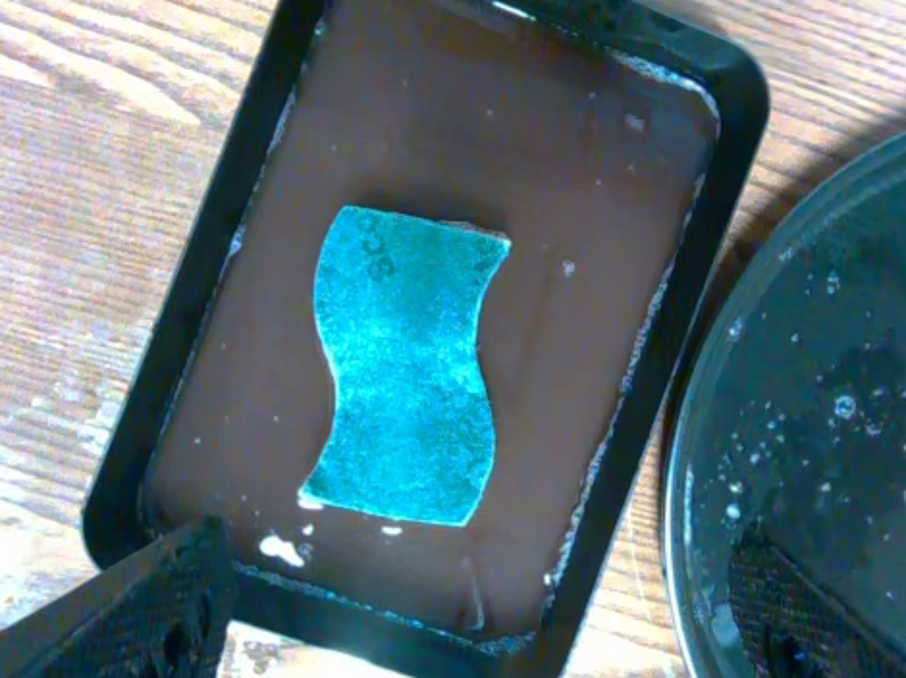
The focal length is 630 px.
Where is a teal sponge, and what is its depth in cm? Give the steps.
Pixel: (411, 370)
Opposite edges: (394, 519), (414, 218)
Size in pixels = √((414 − 394)² + (519 − 218)²) = 302 px
Actual size ≈ 12.6 cm
Depth = focal length × actual size ÷ size in pixels = 630 × 12.6 ÷ 302 = 26.3 cm
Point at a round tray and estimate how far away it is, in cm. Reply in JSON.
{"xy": [881, 409], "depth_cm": 28.4}
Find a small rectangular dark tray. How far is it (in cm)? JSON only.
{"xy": [635, 214], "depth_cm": 27.0}
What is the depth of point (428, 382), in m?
0.262
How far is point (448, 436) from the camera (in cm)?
26.3
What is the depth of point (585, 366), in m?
0.269
